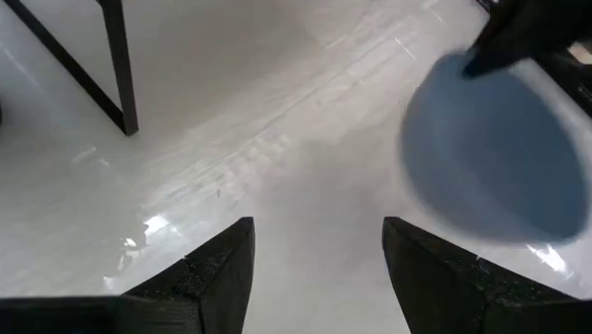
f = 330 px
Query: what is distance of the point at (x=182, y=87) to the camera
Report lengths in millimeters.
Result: about 311 millimeters
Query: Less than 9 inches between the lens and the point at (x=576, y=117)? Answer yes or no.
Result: no
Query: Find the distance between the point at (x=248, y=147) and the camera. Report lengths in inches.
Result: about 12.3 inches
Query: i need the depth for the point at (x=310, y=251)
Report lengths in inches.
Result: about 11.7 inches
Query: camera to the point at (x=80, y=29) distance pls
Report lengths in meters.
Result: about 0.293 meters
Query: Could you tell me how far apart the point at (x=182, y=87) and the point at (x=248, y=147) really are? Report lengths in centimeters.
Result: about 8.4 centimeters
